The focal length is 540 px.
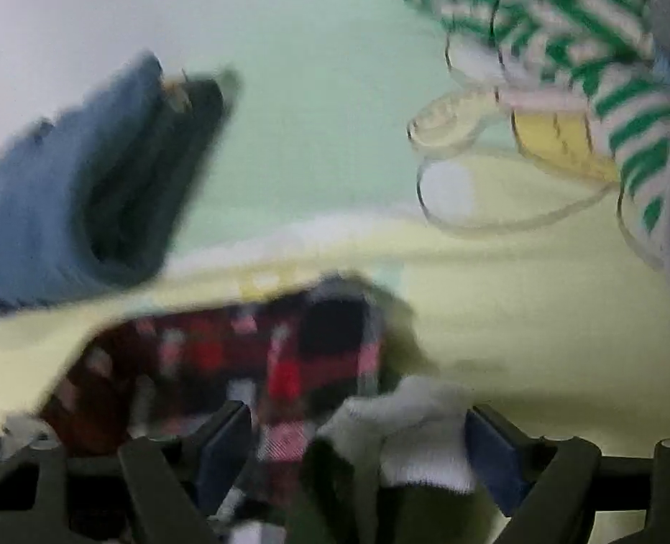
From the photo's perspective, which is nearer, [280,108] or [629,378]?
[629,378]

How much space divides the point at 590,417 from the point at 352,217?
0.461 ft

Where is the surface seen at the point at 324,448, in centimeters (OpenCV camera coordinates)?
(-0.3, 4.9, 14.1)

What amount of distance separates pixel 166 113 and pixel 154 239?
0.083 meters

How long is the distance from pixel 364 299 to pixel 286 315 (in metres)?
0.040

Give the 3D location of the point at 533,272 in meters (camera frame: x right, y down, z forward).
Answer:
(0.076, 0.000, 0.193)

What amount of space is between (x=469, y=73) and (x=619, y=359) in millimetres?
181

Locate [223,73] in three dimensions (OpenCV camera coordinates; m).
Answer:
(-0.088, -0.155, 0.389)

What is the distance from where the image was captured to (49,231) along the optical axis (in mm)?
272

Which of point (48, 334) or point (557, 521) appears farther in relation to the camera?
point (48, 334)

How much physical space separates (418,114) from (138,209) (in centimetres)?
16.6

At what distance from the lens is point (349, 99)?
0.994 feet

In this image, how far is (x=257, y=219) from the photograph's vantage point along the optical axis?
0.904ft

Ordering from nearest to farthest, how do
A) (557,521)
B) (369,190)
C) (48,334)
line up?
(557,521) → (369,190) → (48,334)

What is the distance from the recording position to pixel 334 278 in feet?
0.690

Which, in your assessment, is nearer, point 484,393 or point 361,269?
point 484,393

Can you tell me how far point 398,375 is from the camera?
19.1 cm

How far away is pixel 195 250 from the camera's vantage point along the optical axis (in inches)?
11.13

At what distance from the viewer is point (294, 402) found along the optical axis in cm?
18.1

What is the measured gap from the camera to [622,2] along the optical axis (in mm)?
185

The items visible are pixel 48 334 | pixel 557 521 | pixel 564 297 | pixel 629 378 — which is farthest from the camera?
pixel 48 334

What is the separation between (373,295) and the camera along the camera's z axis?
210 mm

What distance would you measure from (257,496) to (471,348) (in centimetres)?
9.2
